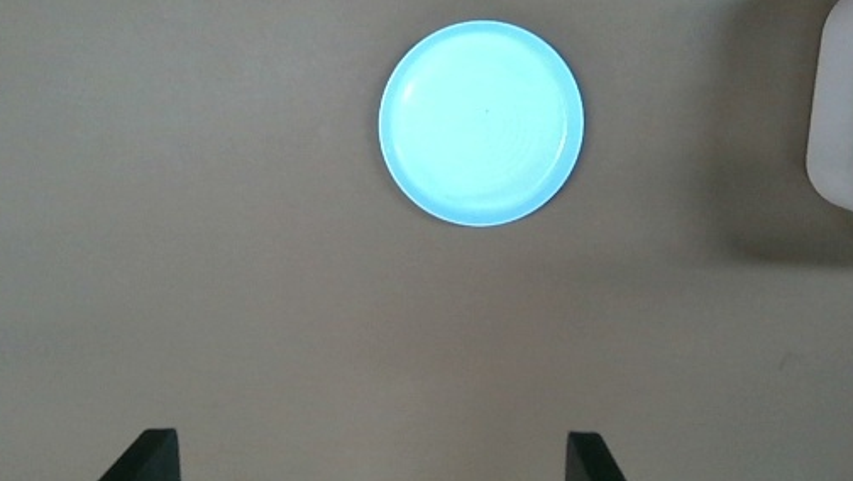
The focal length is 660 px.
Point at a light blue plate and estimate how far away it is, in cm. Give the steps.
Pixel: (481, 119)
Edge pixels: (481, 21), (481, 226)
Span in the image = 226 - 21 = 205 px
Real span ~ 18.5 cm
Depth = focal length * real span / span in the image = 660 * 18.5 / 205 = 59.6 cm
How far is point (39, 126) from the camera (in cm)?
64.5
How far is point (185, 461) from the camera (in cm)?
69.7
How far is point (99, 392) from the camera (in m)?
0.690
